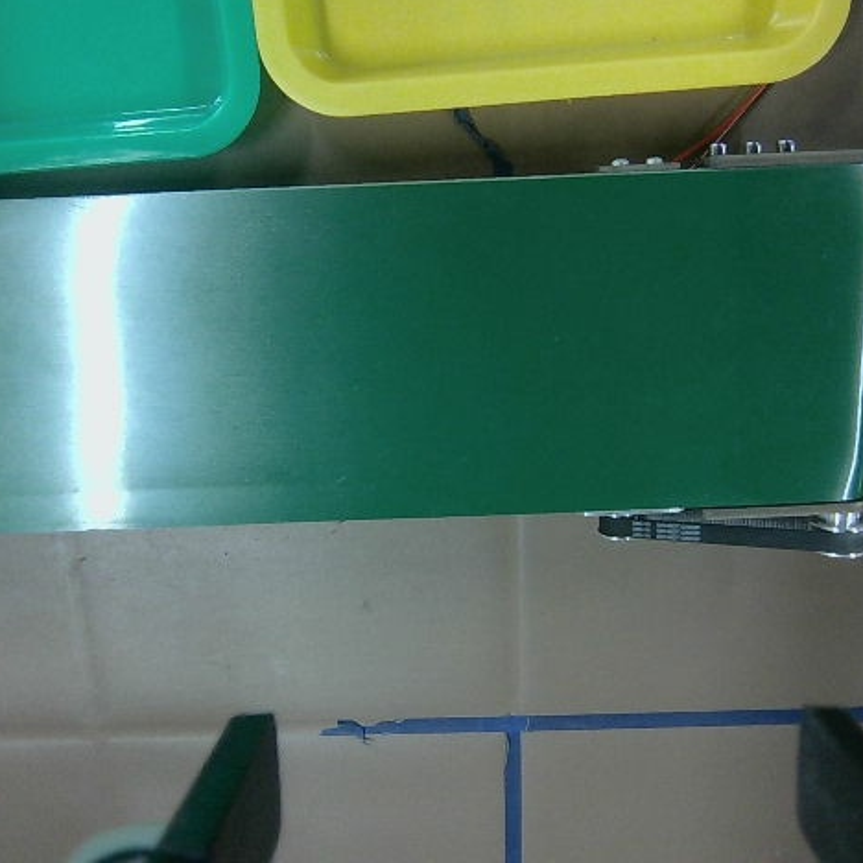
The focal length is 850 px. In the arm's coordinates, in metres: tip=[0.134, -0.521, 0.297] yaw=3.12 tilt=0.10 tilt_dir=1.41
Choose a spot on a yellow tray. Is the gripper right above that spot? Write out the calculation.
Yellow tray: at (353, 47)
Where the gripper would land: (505, 453)
Offset right in the image ≈ -0.070 m
Offset up in the image ≈ 0.185 m
Image right, in the arm's axes = (cos(yaw), sin(yaw)) = (cos(3.12), sin(3.12)) = (-1.000, 0.022)
Image up, in the arm's axes = (-sin(yaw), cos(yaw)) = (-0.022, -1.000)
Move = offset right × image right + offset up × image up = -0.070 × (-1.000, 0.022) + 0.185 × (-0.022, -1.000) = (0.066, -0.187) m
Goal = tip + move = (0.134, -0.521) + (0.066, -0.187) = (0.200, -0.708) m
Distance to move = √(0.066² + (-0.187)²) = 0.198 m
Lined up (within 0.02 m)? 0.198 ≥ 0.02, so no
